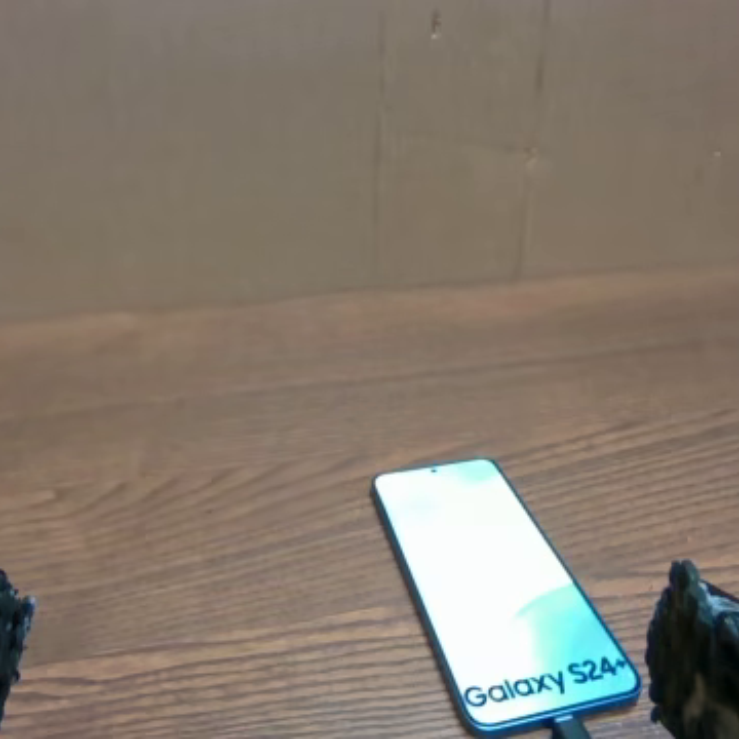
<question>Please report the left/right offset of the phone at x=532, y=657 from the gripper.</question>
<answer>7.8 centimeters right</answer>
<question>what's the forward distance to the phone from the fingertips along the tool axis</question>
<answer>Approx. 12.4 centimeters</answer>
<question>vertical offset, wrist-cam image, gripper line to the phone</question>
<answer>15.5 centimeters down</answer>
